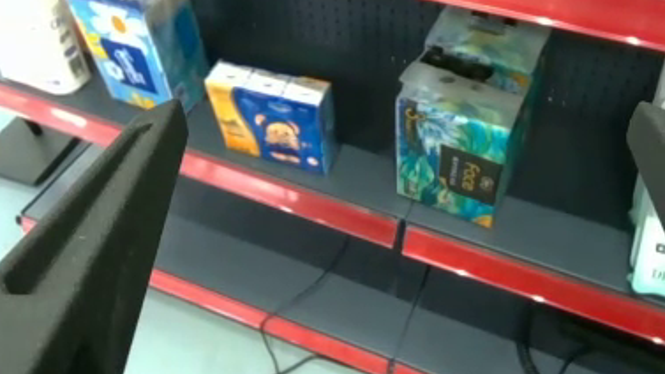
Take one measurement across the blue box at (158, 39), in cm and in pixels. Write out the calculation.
True span ≈ 14.8 cm
Edge pixels: (96, 59), (197, 28)
Span in the image = √((197 - 96)² + (59 - 28)²) = 106 px
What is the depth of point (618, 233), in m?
0.725
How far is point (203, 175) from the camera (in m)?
0.805
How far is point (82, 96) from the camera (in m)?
0.877
